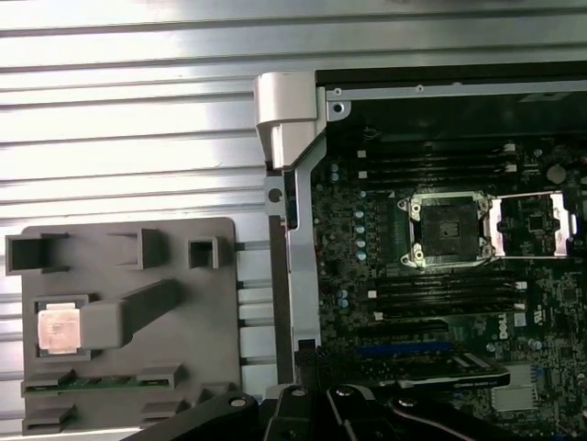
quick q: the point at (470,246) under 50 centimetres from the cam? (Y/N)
Y
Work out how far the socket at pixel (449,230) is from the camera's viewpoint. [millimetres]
Roughly 365 millimetres from the viewpoint.
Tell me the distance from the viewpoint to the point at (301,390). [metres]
About 0.112 metres from the camera.
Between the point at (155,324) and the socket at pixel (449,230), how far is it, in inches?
Approximately 12.4 inches.
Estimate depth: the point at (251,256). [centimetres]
About 38.2 centimetres.
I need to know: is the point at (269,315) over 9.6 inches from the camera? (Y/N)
Y
